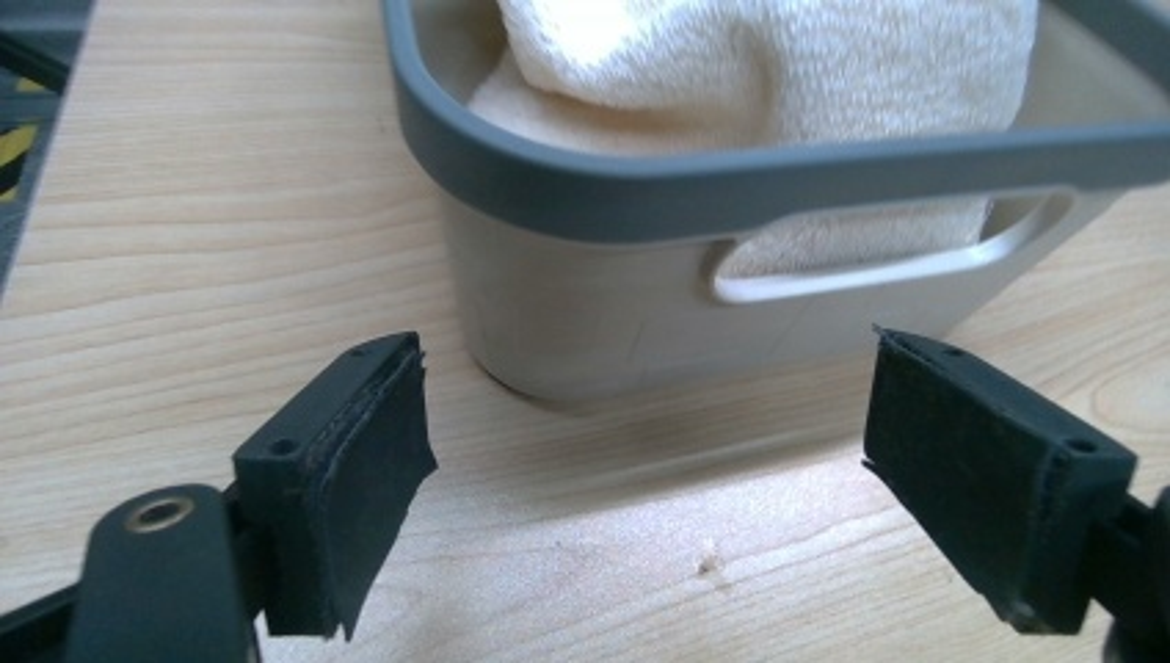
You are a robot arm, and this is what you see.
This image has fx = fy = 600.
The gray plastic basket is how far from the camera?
114 mm

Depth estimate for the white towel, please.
141 mm

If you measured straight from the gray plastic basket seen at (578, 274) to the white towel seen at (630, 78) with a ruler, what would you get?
57 mm

